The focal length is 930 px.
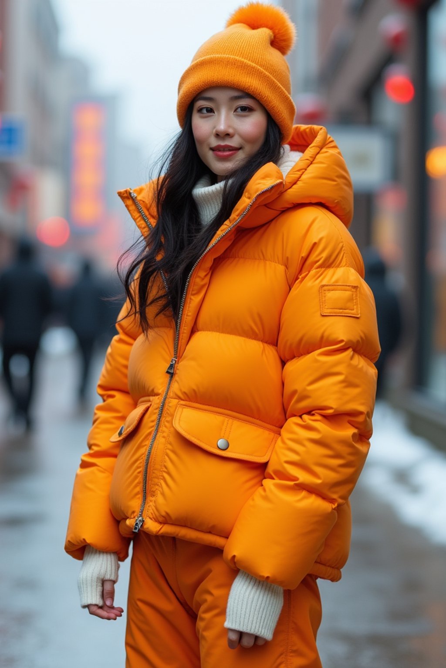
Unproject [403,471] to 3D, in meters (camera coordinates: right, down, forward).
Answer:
(1.44, 1.10, 7.43)

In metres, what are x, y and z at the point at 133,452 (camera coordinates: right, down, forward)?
(-0.22, 0.29, 2.24)

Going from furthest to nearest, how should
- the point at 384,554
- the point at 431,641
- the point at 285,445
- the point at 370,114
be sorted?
the point at 370,114
the point at 384,554
the point at 431,641
the point at 285,445

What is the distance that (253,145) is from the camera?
2322 millimetres

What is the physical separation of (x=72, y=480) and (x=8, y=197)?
25189 millimetres

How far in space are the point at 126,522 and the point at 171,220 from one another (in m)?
0.77

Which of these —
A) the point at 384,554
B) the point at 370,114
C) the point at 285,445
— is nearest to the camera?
the point at 285,445

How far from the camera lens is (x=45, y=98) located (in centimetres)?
4331

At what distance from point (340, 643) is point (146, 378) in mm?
2016

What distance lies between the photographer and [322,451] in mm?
1996

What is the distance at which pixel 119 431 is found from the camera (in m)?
2.39

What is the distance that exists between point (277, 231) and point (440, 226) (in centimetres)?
726

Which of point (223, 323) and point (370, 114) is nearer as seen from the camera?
point (223, 323)

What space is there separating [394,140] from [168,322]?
898 centimetres

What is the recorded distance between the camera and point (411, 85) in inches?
386

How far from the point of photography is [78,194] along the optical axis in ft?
151

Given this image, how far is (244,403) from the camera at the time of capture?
2.12 meters

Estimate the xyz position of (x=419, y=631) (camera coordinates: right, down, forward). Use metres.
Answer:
(0.84, 1.27, 3.96)

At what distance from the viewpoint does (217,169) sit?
233 centimetres

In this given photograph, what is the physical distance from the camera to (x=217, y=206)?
91.6 inches

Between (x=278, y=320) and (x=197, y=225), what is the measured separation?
38cm

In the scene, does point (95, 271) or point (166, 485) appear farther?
point (95, 271)

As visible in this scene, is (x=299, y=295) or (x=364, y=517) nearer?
(x=299, y=295)
